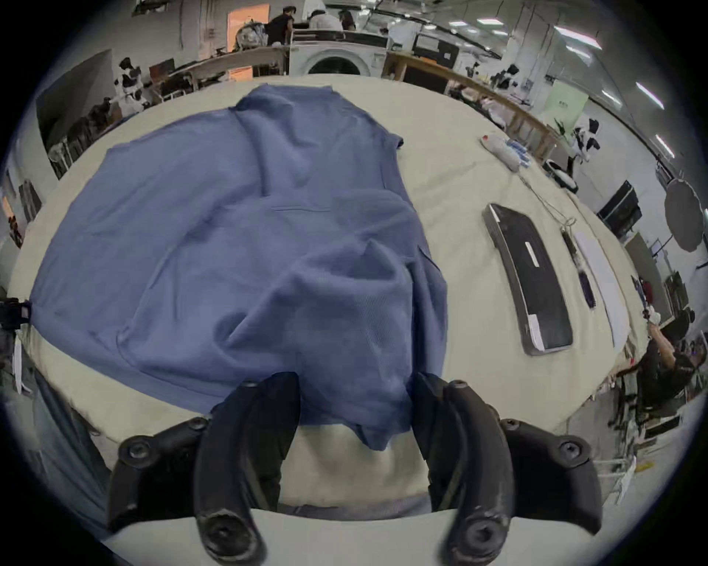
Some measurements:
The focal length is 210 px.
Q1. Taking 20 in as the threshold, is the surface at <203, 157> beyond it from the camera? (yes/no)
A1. no

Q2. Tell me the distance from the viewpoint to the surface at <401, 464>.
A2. 3.4 in, roughly.

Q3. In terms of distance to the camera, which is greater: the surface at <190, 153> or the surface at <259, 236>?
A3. The surface at <190, 153> is deeper.

